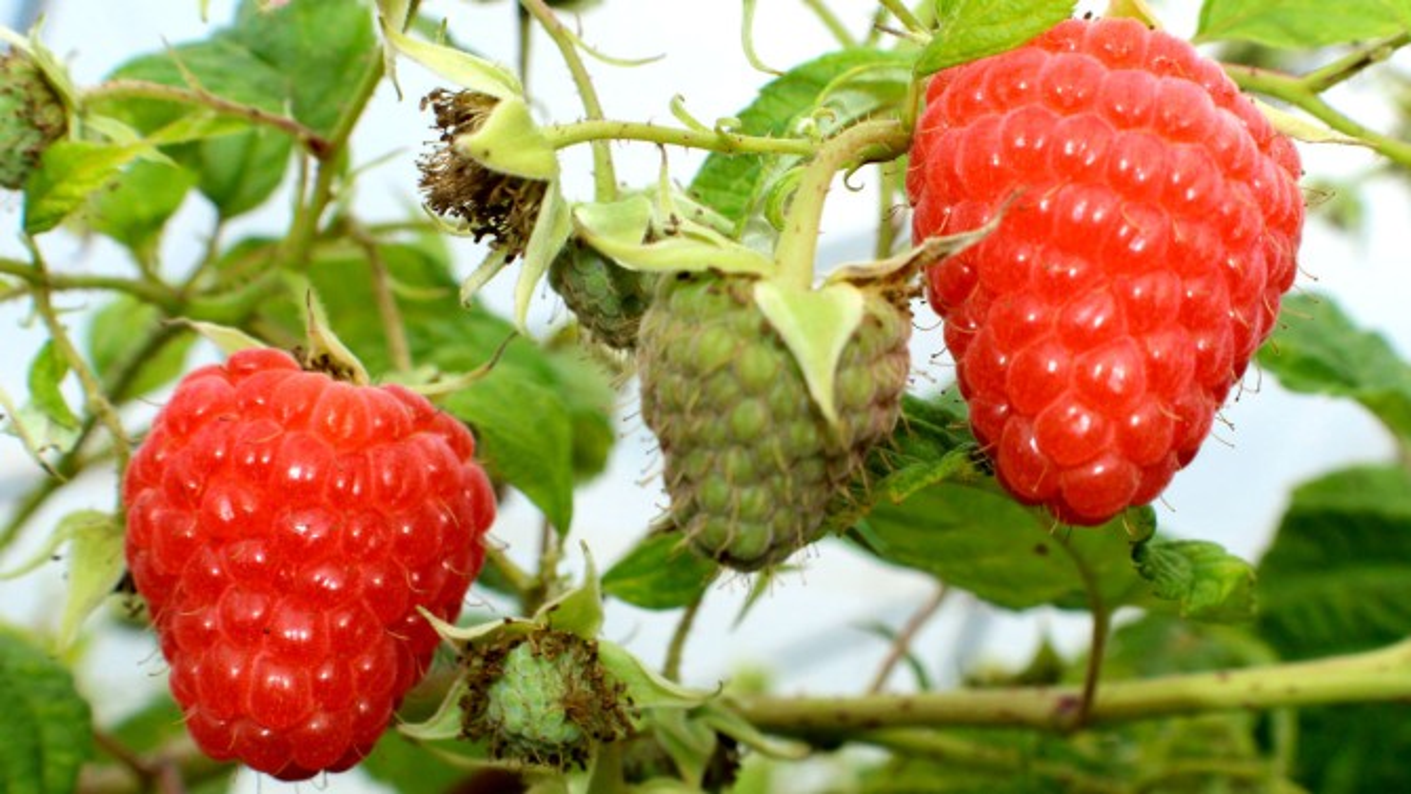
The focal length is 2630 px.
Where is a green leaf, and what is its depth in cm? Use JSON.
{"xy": [1003, 548], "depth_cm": 19.2}
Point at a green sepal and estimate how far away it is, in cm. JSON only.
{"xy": [662, 241], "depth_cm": 14.6}
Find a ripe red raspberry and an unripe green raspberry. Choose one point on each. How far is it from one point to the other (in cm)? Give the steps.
Ripe red raspberry: at (1102, 255), depth ≈ 14.0 cm
Unripe green raspberry: at (759, 415), depth ≈ 13.8 cm
Offset across the image ≈ 2.0 cm
Depth offset = 14.0 − 13.8 = 0.2 cm
Total distance = √(offset across the image² + depth offset²) = √(2.0² + 0.2²) = 2.0 cm
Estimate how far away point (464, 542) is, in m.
0.16
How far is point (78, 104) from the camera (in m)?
0.18
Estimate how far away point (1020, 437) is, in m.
0.14
